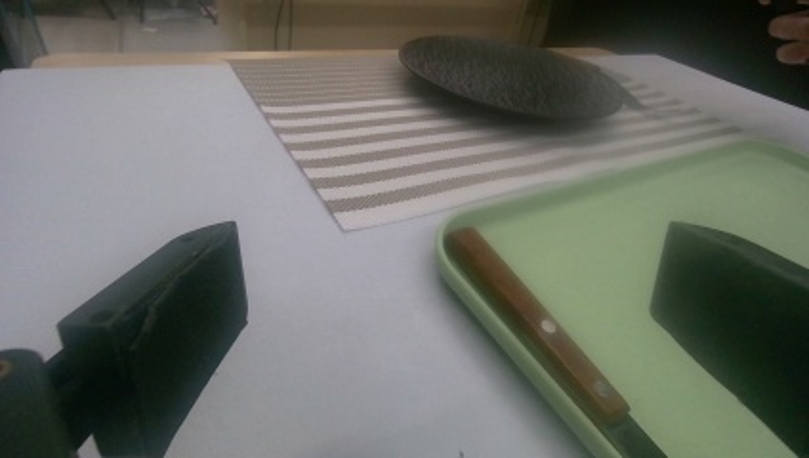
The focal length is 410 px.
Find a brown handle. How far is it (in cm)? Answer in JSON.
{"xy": [577, 374], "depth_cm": 14.2}
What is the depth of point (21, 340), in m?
0.135
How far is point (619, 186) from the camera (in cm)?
27.4
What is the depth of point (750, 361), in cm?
7.1
